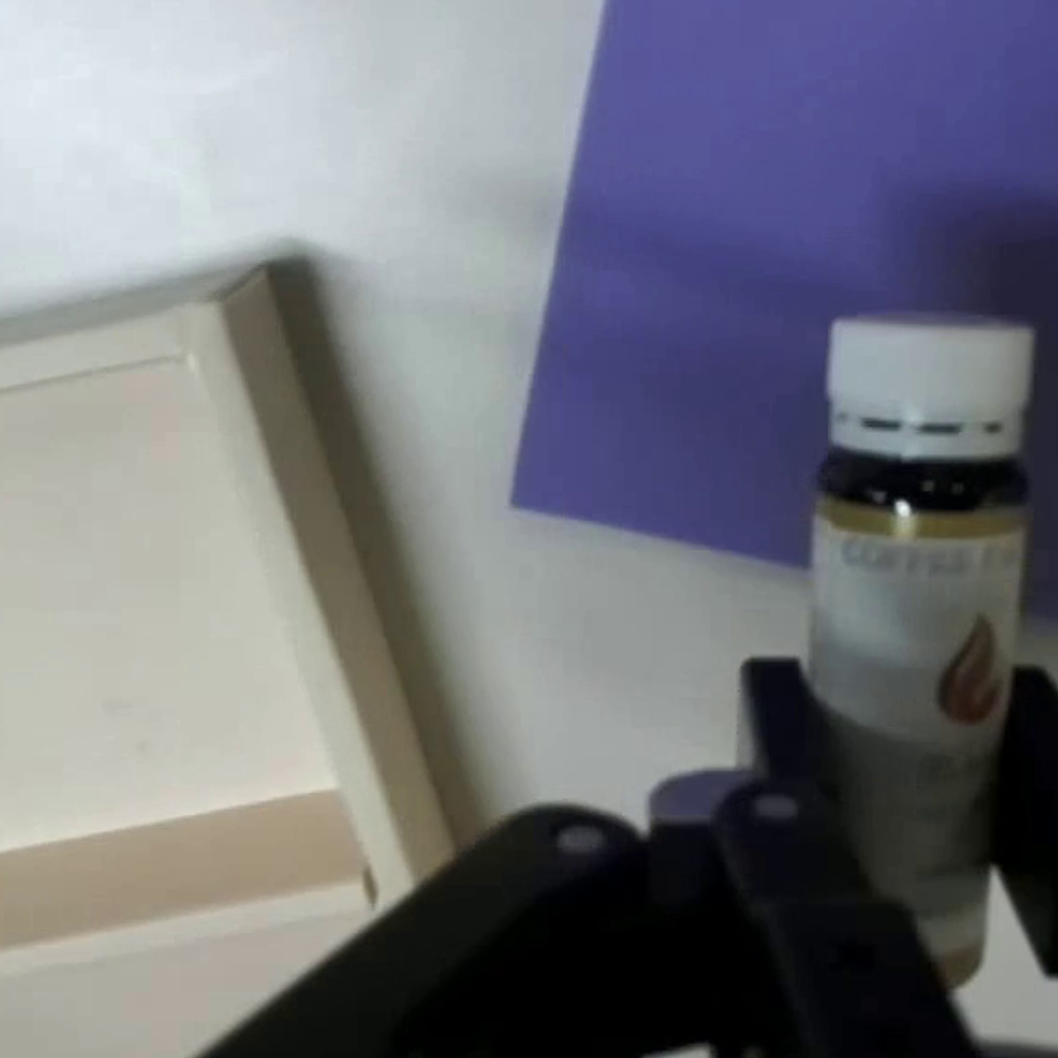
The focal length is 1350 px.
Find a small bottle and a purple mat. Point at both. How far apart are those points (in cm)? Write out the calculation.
Small bottle: at (917, 602), depth ≈ 14.7 cm
Purple mat: at (725, 302), depth ≈ 19.9 cm
Difference across the image ≈ 4.8 cm
Depth difference = 19.9 - 14.7 = 5.2 cm
Distance = √(difference across the image² + depth difference²) = √(4.8² + 5.2²) = 7.1 cm
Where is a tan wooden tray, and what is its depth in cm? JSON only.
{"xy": [313, 558], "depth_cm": 19.2}
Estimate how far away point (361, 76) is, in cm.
18.6
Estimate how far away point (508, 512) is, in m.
0.21
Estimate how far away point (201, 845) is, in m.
0.23
